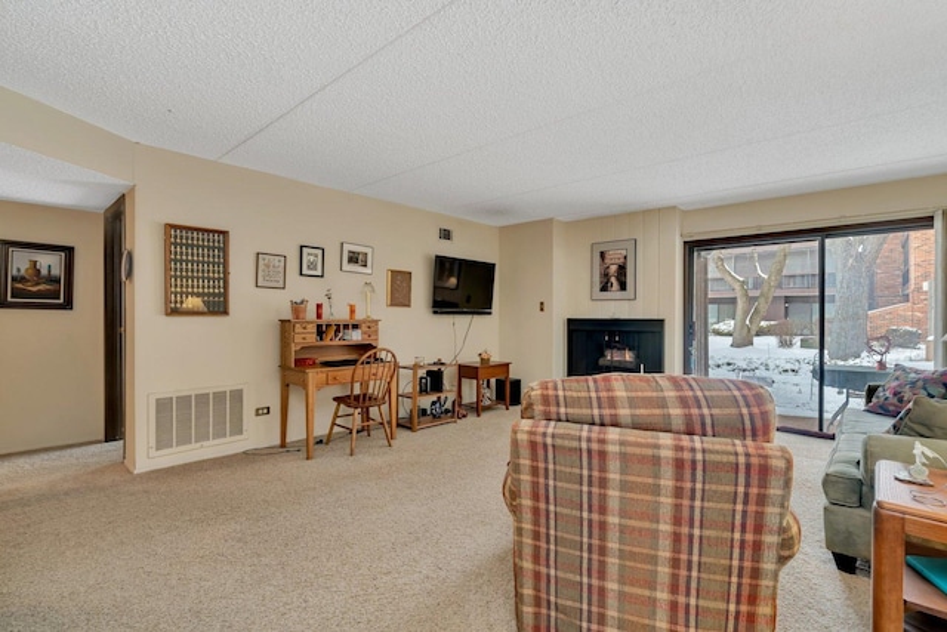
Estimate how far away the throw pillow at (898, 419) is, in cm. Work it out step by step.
Endpoints: (912, 400), (887, 433)
Physical size ~ 18.4 cm
Size in the image = sqrt((912 - 887)**2 + (433 - 400)**2) = 41 px
Focal length ~ 460 px
Depth = focal length * physical size / size in the image = 460 * 18.4 / 41 = 206.4 cm
